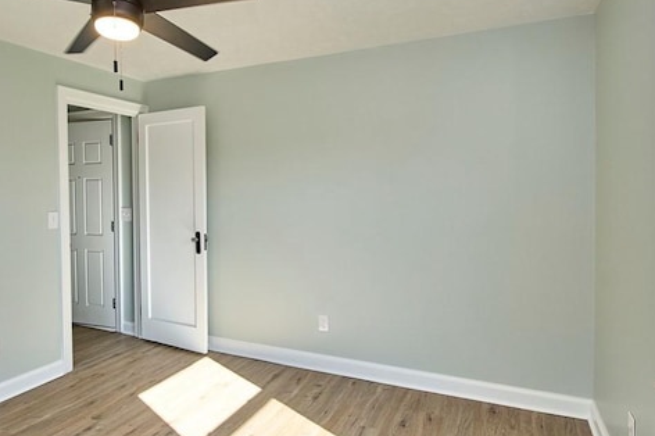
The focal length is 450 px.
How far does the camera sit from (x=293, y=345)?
363 centimetres

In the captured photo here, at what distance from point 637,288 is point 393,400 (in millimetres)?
1668

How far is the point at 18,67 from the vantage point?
299 cm

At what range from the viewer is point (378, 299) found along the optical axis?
10.9 feet

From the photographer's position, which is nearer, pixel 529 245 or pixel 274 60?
pixel 529 245

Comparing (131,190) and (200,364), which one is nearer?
(200,364)

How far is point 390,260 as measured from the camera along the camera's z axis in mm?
3288

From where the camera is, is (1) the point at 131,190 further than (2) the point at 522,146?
Yes

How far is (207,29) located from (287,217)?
1482 millimetres

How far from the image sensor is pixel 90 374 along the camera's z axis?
332cm

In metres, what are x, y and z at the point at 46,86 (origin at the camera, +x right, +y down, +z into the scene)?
(-2.07, -0.96, 3.19)

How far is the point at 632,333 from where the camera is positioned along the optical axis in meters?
1.98

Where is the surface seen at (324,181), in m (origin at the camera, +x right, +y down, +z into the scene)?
(-0.04, -0.28, 3.48)

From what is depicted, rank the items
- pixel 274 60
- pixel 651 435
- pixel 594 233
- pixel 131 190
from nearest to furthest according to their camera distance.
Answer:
pixel 651 435 → pixel 594 233 → pixel 274 60 → pixel 131 190

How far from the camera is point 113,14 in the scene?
1.68 meters

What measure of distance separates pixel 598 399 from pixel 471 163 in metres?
1.54

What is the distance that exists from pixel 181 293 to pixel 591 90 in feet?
10.9

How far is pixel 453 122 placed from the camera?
311 centimetres

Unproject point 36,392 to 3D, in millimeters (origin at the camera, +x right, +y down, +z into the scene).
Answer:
(-2053, 1229, 2988)

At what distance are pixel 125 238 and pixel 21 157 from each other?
142cm

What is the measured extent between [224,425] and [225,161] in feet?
6.98

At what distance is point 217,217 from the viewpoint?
3.90 metres

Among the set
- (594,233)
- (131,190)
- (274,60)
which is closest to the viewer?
(594,233)
